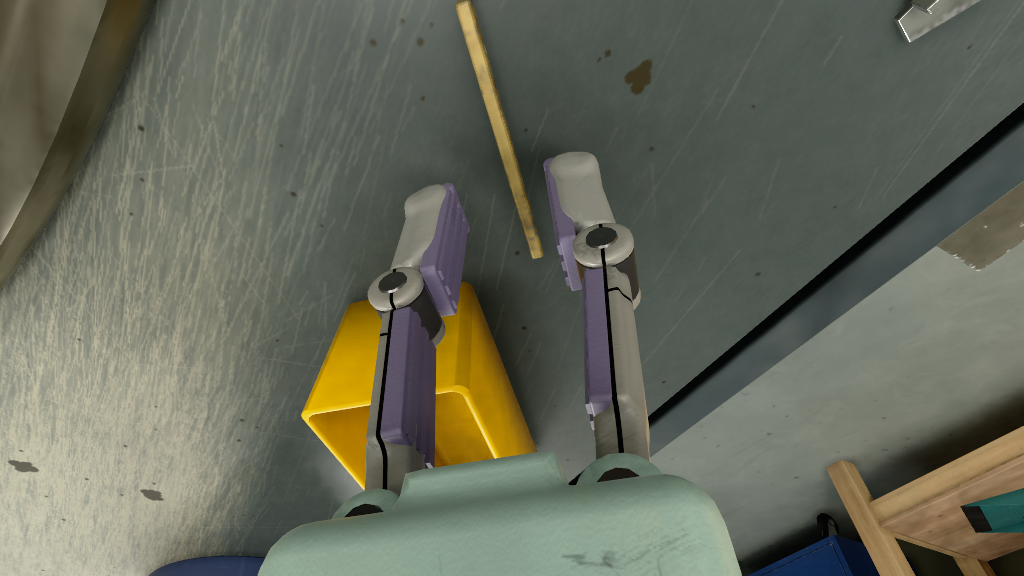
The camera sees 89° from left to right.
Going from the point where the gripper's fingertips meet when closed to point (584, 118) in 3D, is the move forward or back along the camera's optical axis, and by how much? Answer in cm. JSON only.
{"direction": "forward", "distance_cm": 2.5}

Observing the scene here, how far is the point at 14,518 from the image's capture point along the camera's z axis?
31.1cm

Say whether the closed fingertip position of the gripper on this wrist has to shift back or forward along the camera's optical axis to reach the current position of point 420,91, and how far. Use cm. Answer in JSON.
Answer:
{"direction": "forward", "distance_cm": 1.9}

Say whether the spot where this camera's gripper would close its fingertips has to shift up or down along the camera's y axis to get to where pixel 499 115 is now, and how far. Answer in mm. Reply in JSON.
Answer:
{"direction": "up", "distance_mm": 34}

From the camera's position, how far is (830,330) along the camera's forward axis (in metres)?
1.471

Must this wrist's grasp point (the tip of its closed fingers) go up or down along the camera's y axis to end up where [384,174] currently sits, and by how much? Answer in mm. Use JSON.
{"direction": "up", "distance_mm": 21}

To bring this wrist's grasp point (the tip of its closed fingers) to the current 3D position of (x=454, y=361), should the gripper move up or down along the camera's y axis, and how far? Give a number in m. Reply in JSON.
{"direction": "down", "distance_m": 0.037}

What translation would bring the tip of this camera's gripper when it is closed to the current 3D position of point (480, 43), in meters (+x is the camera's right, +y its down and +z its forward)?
(-0.006, -0.049, 0.007)

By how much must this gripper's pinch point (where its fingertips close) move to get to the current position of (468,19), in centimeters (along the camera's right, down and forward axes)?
(-0.9, -5.3, 0.3)

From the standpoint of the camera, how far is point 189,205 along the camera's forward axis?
0.564 feet

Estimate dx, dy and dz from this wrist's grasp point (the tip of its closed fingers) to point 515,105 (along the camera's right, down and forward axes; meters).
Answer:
(0.003, -0.038, 0.022)

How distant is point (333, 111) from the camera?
15.2 centimetres

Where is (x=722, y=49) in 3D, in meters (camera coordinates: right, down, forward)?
(0.057, -0.064, 0.141)

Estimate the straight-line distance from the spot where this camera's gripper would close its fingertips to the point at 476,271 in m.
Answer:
0.064

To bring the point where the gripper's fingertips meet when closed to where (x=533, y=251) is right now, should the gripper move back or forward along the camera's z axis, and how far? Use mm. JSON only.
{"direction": "forward", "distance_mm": 51}

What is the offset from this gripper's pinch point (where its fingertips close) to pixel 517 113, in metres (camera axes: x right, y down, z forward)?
(0.003, -0.036, 0.024)

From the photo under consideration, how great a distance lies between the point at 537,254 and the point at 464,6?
0.080m

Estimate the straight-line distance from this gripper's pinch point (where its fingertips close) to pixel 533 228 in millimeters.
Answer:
46
